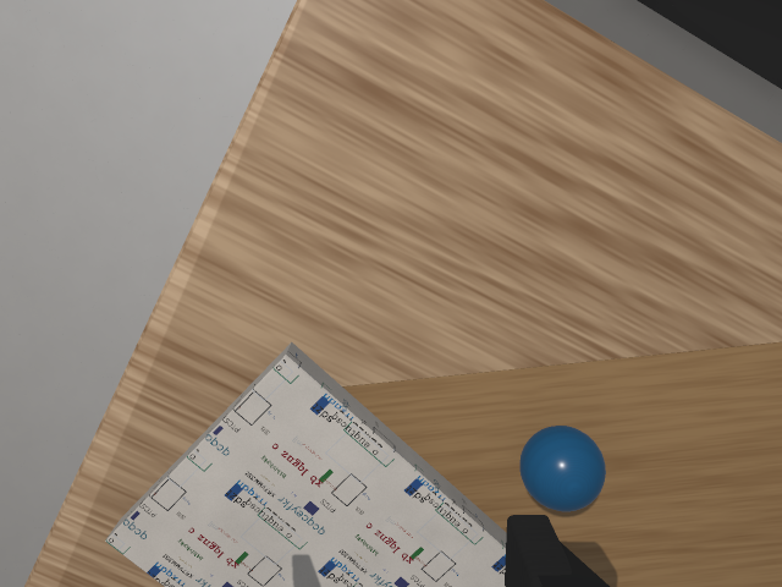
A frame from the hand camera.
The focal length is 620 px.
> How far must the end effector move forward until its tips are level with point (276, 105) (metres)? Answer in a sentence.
Depth-wise, along the approach, point (276, 105) lies in front of the fingers by 0.192 m.
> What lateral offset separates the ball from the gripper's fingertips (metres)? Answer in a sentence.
The left/right gap between the gripper fingers and the ball measures 0.107 m to the right.
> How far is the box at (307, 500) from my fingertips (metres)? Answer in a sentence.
From the end effector fingertips to the box it is 0.194 m.
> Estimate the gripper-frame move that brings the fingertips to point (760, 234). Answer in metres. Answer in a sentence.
In the end effector's own frame, reaching point (760, 234) takes a move of 0.207 m to the right, 0.034 m up and 0.192 m forward.
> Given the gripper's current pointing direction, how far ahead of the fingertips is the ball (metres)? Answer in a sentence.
The along-axis distance from the fingertips to the ball works out to 0.155 m.
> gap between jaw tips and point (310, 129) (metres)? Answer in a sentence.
Measured at the fingertips, my distance to point (310, 129) is 0.209 m.
